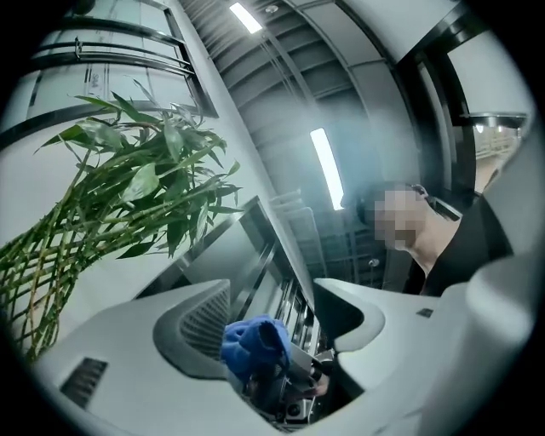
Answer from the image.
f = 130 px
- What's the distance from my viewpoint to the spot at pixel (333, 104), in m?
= 1.42
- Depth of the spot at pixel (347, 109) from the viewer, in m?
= 1.38
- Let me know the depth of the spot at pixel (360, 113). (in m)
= 1.33
